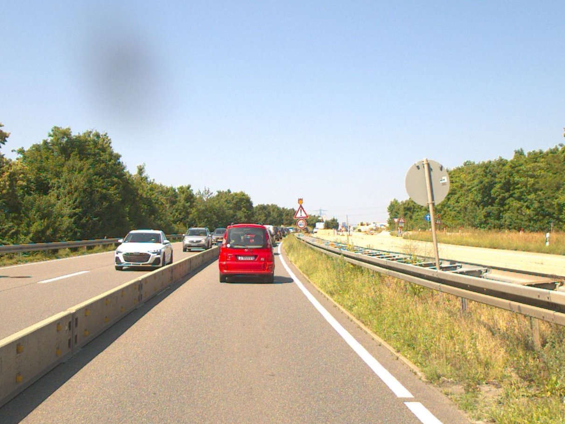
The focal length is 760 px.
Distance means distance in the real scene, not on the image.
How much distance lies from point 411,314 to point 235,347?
9.53 ft

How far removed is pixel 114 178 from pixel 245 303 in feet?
184

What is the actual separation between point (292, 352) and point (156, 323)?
3.38 metres

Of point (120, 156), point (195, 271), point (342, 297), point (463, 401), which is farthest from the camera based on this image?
point (120, 156)

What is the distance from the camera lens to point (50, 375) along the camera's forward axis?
25.0ft

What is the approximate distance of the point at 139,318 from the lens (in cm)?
1285

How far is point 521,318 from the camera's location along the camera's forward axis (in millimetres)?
8780

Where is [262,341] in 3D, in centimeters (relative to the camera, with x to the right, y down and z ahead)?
(-28, 171, 1049)

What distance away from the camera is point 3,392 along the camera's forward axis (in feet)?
20.2

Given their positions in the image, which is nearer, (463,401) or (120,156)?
(463,401)

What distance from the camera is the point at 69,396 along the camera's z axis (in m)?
6.84

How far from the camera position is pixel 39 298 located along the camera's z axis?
1631cm

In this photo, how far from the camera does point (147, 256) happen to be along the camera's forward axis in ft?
93.1

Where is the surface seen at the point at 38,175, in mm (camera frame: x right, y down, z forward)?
(-17603, -2492, 54037)

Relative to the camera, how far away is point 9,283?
2075 centimetres

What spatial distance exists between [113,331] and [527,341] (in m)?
5.48

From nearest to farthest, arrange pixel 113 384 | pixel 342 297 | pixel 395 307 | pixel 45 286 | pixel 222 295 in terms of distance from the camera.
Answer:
pixel 113 384 < pixel 395 307 < pixel 342 297 < pixel 222 295 < pixel 45 286

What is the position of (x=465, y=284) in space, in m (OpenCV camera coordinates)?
(2.45, 0.92, 10.18)

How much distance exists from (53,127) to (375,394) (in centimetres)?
5624

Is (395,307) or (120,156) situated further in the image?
(120,156)

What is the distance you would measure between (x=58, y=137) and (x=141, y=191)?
1973 centimetres

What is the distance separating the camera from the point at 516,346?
8183mm

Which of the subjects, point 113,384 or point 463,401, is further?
point 113,384
